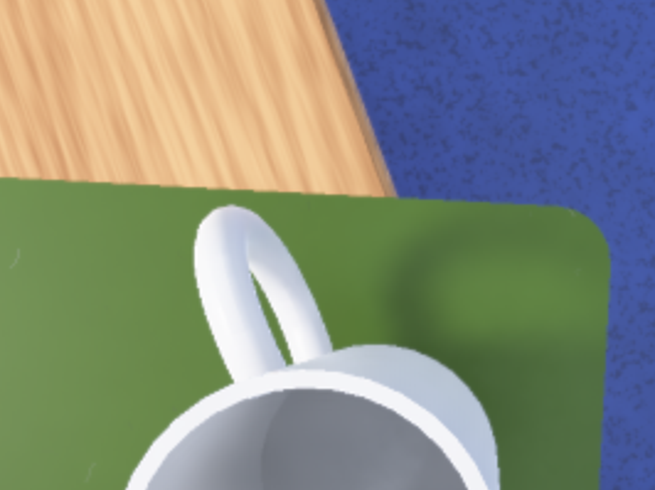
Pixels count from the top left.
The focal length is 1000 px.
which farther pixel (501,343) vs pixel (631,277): pixel (631,277)
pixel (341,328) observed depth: 27.4 cm
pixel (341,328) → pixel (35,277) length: 8.6 cm
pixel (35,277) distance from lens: 28.8 cm
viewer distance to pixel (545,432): 26.4 cm
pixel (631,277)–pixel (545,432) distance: 68.1 cm
